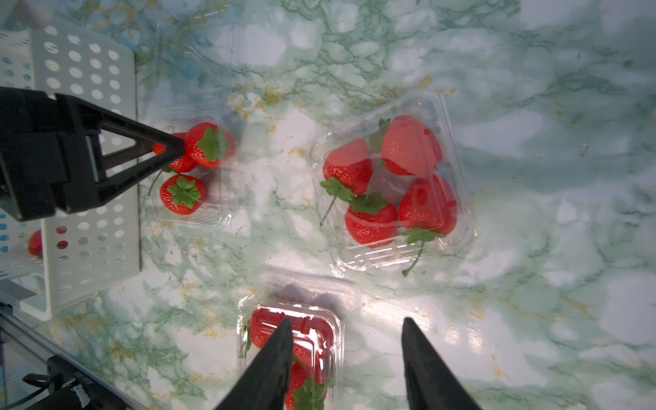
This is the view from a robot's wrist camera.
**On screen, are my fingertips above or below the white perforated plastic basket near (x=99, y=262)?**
The fingertips appear below the white perforated plastic basket near (x=99, y=262) in the frame.

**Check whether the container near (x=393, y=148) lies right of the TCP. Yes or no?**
yes

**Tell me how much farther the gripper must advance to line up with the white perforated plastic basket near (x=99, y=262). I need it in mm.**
Estimated 133 mm.

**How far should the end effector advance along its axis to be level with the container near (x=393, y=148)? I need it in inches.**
Around 3.5 in forward.

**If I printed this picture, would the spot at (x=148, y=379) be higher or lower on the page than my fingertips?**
In the picture, the spot at (x=148, y=379) appears lower than the fingertips.

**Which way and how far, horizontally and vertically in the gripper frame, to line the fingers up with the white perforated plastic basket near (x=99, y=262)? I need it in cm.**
Move the gripper 26.9 cm left and 8.2 cm down.

